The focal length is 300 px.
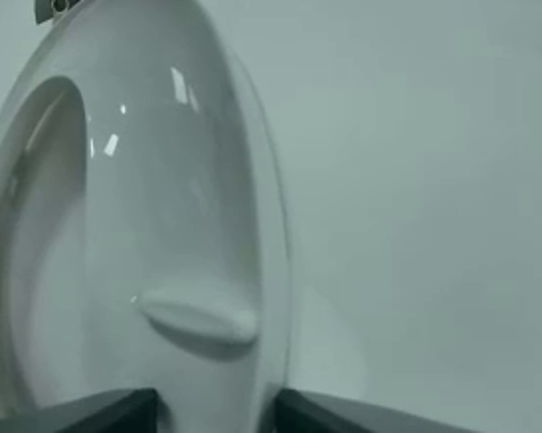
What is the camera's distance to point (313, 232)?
43.0cm

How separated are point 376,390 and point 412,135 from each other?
1.108 feet

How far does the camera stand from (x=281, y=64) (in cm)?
41.6

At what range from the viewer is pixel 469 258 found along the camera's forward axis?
33.2cm

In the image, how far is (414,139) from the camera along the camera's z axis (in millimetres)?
349

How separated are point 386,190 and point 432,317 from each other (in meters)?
0.169

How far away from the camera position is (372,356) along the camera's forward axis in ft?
1.272

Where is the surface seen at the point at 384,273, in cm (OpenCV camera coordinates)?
(15.1, 7.3, 38.7)

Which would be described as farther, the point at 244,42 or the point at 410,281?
the point at 244,42

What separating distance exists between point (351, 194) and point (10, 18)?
5.188 ft

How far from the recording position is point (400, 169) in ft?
1.187

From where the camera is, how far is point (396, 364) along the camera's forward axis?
375 millimetres

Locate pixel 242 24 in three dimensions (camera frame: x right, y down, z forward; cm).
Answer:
(-3.5, -30.5, 43.4)

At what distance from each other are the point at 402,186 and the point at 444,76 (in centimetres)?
13.8

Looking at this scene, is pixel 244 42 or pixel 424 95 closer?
pixel 424 95

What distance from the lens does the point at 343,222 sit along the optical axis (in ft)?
1.341

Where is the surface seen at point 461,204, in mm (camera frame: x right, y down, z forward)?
(222, -16, 332)

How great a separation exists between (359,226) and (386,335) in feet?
0.496

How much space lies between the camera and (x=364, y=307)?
401 mm

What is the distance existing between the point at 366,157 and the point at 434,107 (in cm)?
9.9
